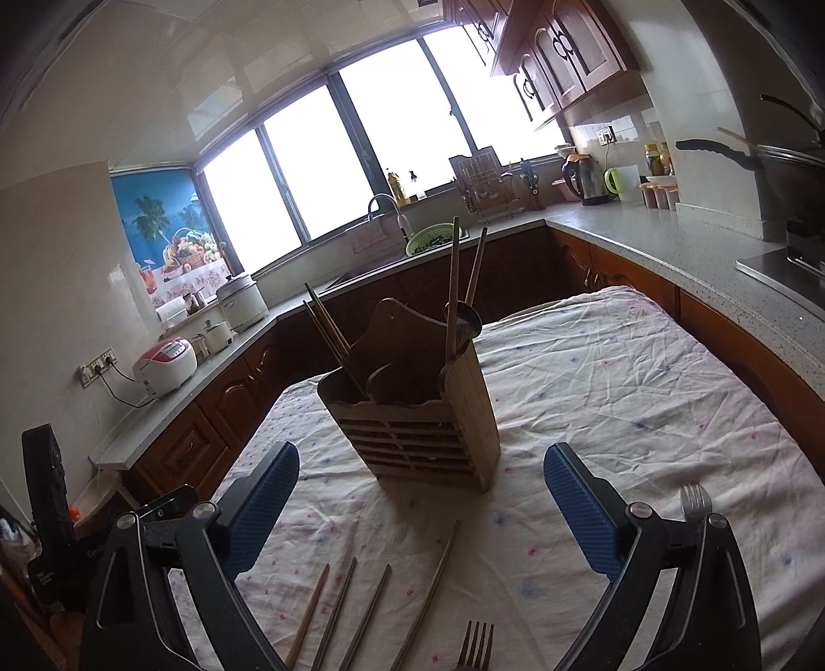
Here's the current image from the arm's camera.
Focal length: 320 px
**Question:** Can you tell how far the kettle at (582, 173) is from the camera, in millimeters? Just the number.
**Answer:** 1118

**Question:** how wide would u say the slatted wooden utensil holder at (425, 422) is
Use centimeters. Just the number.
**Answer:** 19.0

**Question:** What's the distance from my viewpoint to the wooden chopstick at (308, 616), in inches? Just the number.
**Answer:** 8.0

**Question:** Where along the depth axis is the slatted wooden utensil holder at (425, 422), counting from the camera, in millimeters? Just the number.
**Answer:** 268

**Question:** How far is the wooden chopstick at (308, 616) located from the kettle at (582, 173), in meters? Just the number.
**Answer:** 1.623

